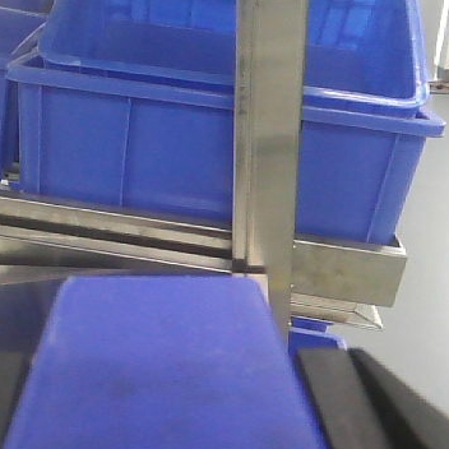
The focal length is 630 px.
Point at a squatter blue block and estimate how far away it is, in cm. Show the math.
Position in the image: (165, 430)
Edges: (17, 412), (313, 412)
Size in the image = 313 - 17 = 296 px
Actual size ≈ 4.1 cm
Depth = focal length × actual size / size in the image = 630 × 4.1 / 296 = 8.7 cm
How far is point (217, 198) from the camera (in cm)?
71.3
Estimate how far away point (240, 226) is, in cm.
65.0
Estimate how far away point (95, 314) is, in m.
0.113
